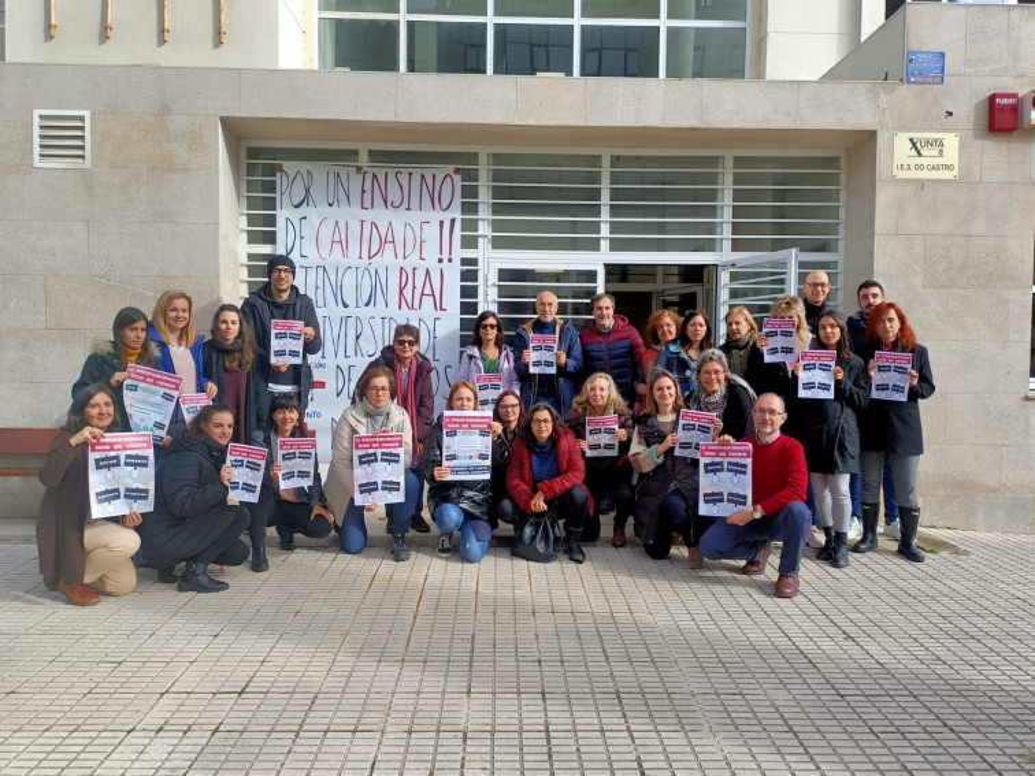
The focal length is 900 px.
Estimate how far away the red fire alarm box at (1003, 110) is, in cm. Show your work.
Endpoints: (1003, 92), (1003, 133)
Physical size ≈ 38.1 cm
Size in the image = 133 − 92 = 41 px
Distance from the camera = focal length × physical size / size in the image = 900 × 38.1 / 41 = 836.3 cm
